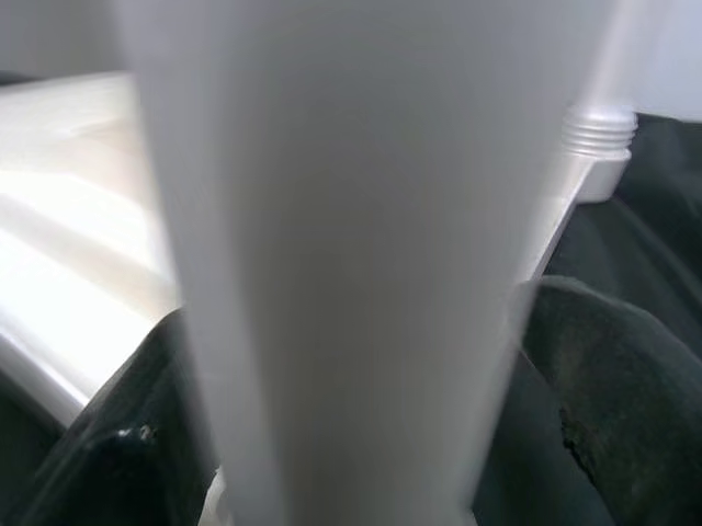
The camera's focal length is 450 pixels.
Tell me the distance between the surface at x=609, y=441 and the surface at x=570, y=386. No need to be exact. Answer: Just about 1 cm.
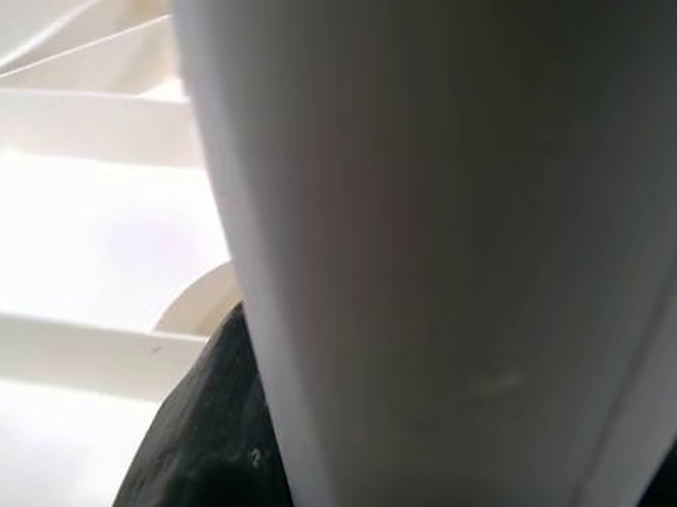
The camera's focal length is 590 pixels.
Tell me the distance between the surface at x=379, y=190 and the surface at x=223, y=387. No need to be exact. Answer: Just about 3 cm.
